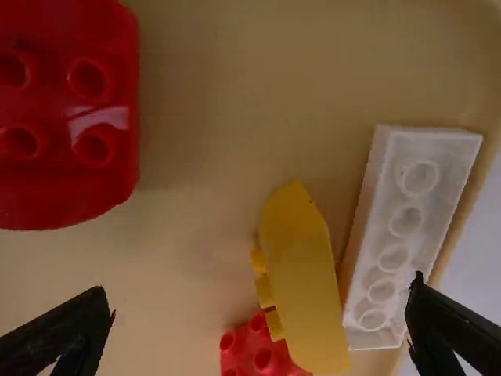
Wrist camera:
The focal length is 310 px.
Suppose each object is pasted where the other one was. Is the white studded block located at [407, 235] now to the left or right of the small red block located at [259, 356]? left
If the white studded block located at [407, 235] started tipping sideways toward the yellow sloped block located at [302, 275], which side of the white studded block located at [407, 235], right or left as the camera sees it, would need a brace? left
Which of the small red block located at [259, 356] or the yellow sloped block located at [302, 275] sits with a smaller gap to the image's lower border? the small red block
